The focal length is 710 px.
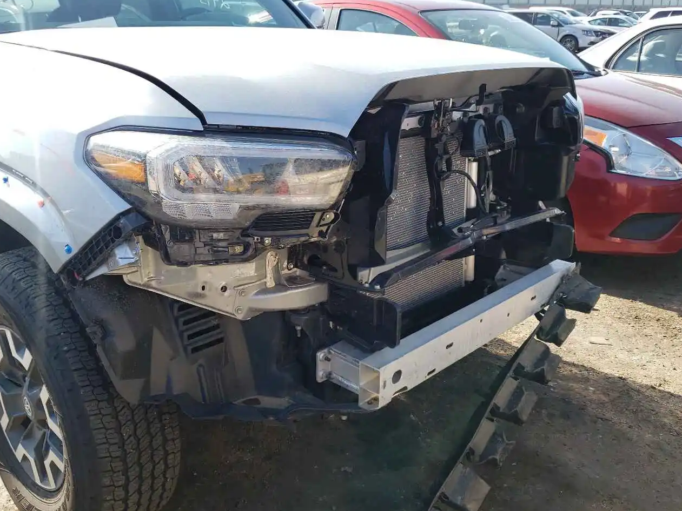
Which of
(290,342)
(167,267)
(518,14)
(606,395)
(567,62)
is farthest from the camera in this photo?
(518,14)

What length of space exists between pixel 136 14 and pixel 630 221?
305 centimetres

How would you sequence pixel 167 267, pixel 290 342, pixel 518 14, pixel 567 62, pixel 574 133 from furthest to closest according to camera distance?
pixel 518 14
pixel 567 62
pixel 574 133
pixel 290 342
pixel 167 267

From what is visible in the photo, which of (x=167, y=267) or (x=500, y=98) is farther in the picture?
(x=500, y=98)

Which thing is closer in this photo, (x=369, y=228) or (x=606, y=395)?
(x=369, y=228)

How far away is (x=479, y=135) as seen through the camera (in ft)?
7.45

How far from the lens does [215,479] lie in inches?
105

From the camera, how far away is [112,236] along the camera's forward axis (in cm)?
175

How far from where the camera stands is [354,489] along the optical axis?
265 cm

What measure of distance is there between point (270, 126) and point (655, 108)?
3.62 meters

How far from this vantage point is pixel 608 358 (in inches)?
144

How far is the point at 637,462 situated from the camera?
280 centimetres

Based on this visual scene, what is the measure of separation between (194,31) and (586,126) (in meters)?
2.74

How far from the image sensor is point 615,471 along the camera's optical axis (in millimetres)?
2741

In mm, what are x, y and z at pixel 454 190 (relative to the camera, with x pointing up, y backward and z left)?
(223, -2452, -389)

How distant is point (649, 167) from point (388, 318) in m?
2.92

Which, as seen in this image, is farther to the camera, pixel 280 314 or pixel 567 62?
pixel 567 62

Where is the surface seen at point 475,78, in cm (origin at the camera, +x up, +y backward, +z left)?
(54, -217, -41)

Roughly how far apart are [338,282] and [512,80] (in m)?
0.91

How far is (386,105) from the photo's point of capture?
77.6 inches

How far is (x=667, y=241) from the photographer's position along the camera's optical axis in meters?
4.34

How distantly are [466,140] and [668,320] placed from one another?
2.48m

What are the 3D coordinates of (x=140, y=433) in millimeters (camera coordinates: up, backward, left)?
(-525, -2066, 591)
